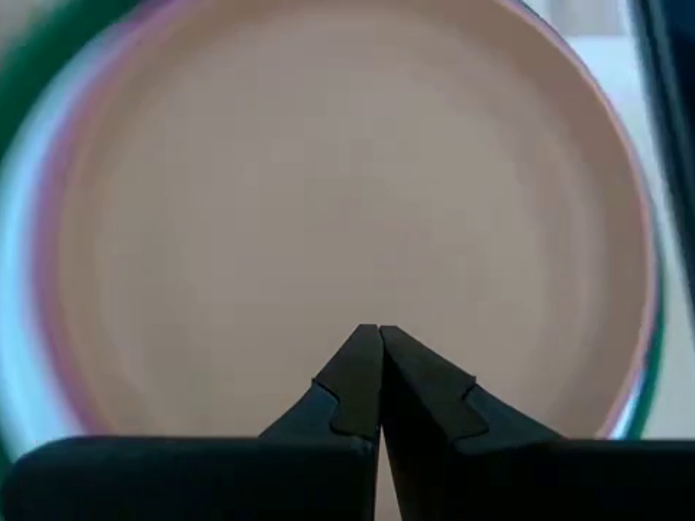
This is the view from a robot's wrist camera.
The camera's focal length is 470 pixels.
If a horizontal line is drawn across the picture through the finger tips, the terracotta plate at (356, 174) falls above it.
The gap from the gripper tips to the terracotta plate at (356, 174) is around 0.075m.
